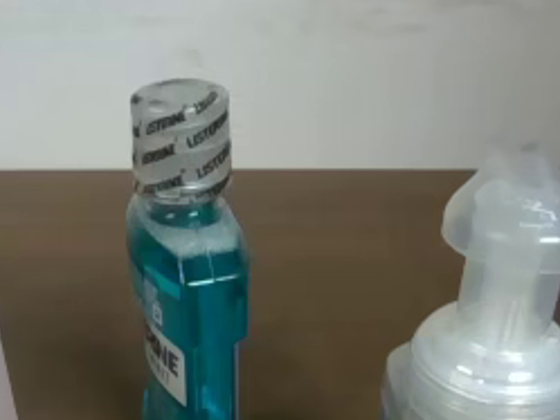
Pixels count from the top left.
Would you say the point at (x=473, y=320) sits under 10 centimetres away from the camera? no
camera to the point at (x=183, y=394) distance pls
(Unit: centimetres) 24.8 centimetres
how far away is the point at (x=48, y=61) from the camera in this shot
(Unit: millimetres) 590 millimetres
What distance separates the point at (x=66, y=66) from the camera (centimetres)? 59.2 centimetres
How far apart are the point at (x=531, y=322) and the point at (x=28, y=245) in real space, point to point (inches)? 15.7 inches
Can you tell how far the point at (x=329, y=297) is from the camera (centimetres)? 45.3 centimetres
